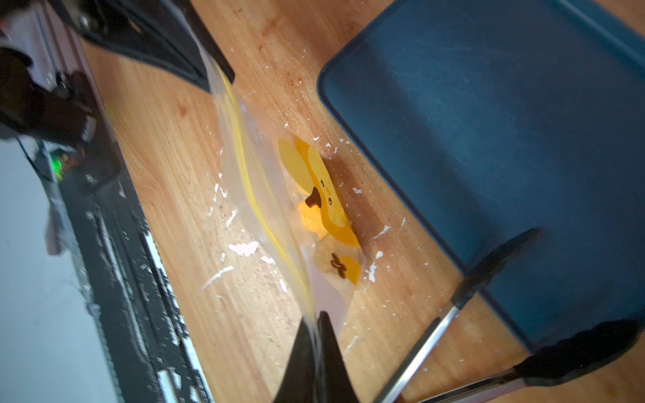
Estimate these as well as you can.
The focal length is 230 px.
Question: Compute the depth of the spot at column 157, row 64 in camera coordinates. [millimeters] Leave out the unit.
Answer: 125

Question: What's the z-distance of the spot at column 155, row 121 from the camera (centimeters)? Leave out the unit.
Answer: 33.9

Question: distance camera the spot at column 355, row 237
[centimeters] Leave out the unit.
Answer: 25.6

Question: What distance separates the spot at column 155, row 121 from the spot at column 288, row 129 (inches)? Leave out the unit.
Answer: 8.3

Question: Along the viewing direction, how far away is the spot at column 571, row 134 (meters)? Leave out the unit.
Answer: 0.228

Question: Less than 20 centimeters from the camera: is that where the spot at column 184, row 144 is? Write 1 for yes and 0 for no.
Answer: 0

